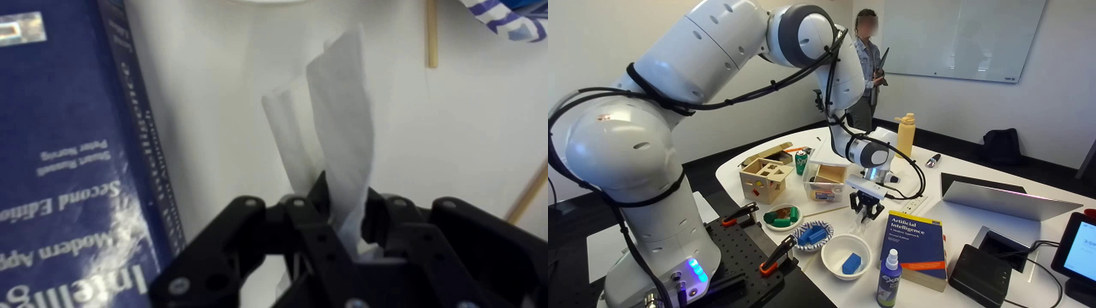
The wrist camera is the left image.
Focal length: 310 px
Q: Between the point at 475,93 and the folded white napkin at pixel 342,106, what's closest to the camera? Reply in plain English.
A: That's the folded white napkin at pixel 342,106.
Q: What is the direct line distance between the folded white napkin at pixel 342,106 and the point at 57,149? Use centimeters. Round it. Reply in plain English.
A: 14 centimetres or so.
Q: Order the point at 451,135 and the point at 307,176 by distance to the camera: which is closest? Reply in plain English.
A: That would be the point at 307,176.
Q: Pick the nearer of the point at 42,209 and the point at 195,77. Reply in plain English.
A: The point at 42,209.
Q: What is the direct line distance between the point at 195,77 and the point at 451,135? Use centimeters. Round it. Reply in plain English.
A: About 18 centimetres apart.
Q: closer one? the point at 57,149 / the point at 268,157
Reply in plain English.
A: Looks like the point at 57,149.
